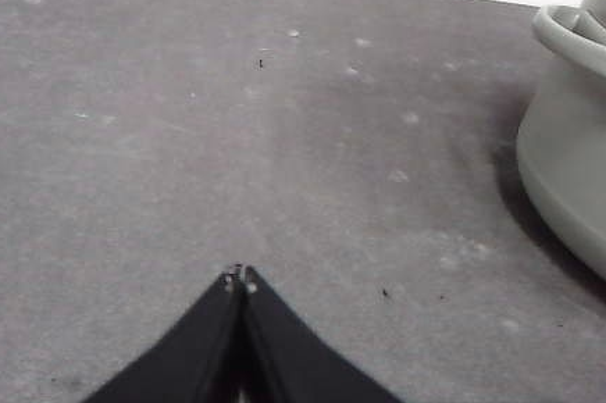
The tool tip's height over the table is 11.3 centimeters.
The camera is 20.6 centimeters above the table.
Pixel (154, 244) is 0.0 centimeters above the table.
